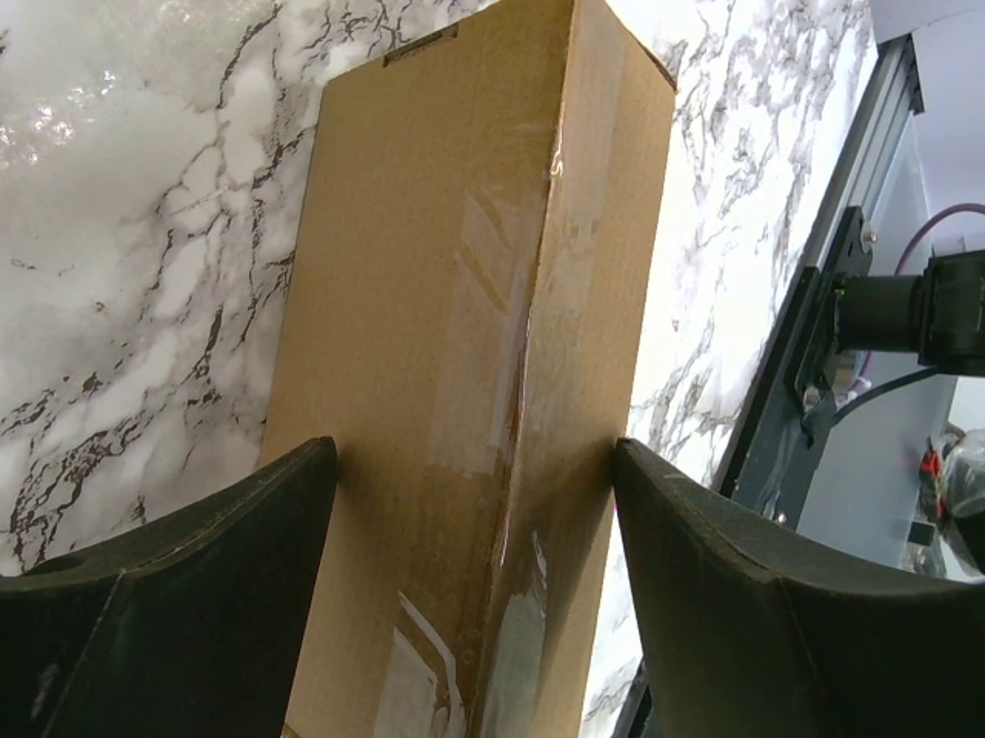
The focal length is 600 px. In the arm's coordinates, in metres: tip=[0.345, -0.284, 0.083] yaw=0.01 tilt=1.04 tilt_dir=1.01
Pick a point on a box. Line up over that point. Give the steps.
Box: pixel (459, 342)
Spot straight below the gripper: (470, 452)
Error right in the picture ≈ -0.017 m
Error up in the picture ≈ 0.027 m
Picture right, in the arm's axes = (cos(yaw), sin(yaw)) = (cos(0.01), sin(0.01)) = (1.000, 0.010)
Picture up, in the arm's axes = (-sin(yaw), cos(yaw)) = (-0.010, 1.000)
Move = error right × picture right + error up × picture up = -0.017 × (1.000, 0.010) + 0.027 × (-0.010, 1.000) = (-0.017, 0.027) m
Goal = tip + move = (0.345, -0.284) + (-0.017, 0.027) = (0.328, -0.257) m
Length of the move = √((-0.017)² + 0.027²) = 0.032 m
Lined up before the move (within 0.02 m)? 0.032 ≥ 0.02, so no
